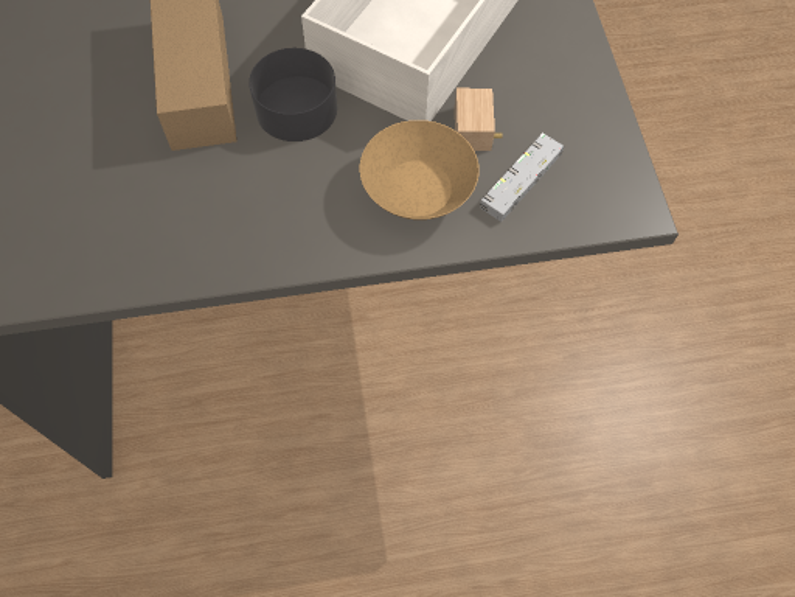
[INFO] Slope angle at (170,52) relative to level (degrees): 0
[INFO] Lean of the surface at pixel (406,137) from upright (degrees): 34
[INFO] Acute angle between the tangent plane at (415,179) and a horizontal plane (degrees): 0
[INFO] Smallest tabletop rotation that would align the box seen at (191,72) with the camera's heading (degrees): 12
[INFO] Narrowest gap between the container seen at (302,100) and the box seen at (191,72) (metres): 0.032
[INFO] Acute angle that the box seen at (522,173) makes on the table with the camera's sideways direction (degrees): 51
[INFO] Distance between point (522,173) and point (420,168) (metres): 0.144
